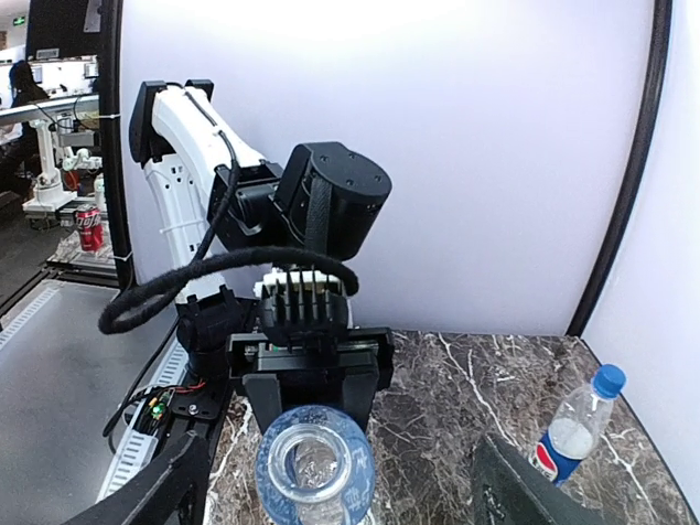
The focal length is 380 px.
Determine whether pixel column 235, row 172 is positioned farther from the camera than pixel column 341, row 188. Write 1 for yes and 0 for no.
1

Which one is closer to the lens, pixel column 353, row 497 or pixel column 355, row 356, in this image?
Pixel column 353, row 497

From the camera's viewpoint, is pixel column 355, row 314 closer in than pixel column 176, row 62? Write 1 for yes and 0 for no.
0

Report the point-to-point distance between pixel column 353, row 497 and pixel column 235, row 172. Roughly is fine. Write numbers in words.
Two hundred fifty-six millimetres

Guess how far pixel column 587, row 60 is from the lens. Roughly is fine. Write numbers in words.
Five hundred thirty-four millimetres

So how far is pixel column 341, row 188 from pixel column 587, row 60? Roughly is fine. Write numbers in words.
Six hundred thirty-seven millimetres

How far is pixel column 176, row 62 away from pixel column 355, row 314? Roughly is fine. Write numbers in words.
Five hundred seventy-three millimetres

